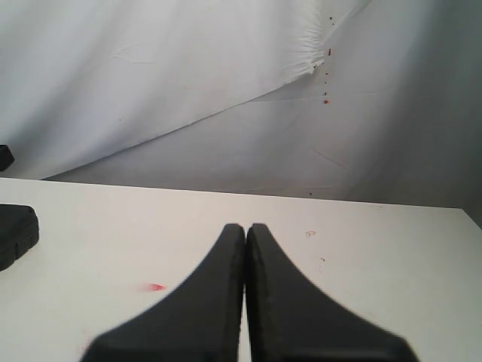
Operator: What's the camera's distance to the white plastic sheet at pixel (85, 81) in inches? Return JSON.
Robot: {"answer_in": 36.2}
